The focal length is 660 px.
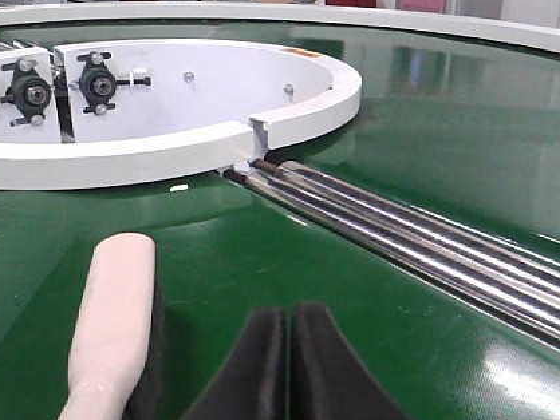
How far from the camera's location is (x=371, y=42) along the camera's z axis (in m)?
1.38

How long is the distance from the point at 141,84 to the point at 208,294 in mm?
749

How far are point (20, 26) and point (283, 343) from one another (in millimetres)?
1603

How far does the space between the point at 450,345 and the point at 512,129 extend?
1.601 feet

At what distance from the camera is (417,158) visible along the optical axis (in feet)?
2.40

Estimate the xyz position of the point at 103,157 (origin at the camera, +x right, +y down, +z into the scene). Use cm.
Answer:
(-16.4, -5.0, 61.8)

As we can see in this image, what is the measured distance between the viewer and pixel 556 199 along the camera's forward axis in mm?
628

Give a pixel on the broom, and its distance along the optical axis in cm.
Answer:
[110,332], 32.8 cm

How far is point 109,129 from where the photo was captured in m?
1.15

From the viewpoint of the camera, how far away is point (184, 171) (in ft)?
2.13

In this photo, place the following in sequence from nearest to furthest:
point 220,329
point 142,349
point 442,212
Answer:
1. point 142,349
2. point 220,329
3. point 442,212

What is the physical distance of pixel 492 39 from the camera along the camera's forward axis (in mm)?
1364

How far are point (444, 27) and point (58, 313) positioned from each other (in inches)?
47.87

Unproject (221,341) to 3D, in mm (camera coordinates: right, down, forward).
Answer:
(-36, 83, 418)

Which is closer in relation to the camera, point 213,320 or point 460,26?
point 213,320

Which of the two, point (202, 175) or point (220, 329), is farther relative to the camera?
point (202, 175)

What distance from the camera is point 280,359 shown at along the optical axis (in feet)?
0.33

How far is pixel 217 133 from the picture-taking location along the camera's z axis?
0.67m
